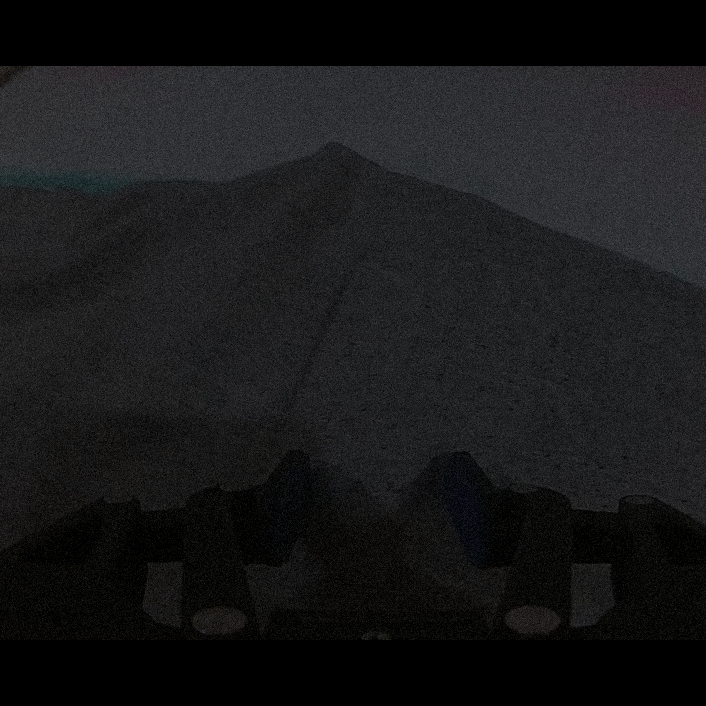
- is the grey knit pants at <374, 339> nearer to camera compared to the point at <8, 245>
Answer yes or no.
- yes
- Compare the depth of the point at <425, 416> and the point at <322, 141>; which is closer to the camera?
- the point at <425, 416>
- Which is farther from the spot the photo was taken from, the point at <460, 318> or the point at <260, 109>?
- the point at <260, 109>
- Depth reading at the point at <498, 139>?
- 32.5cm
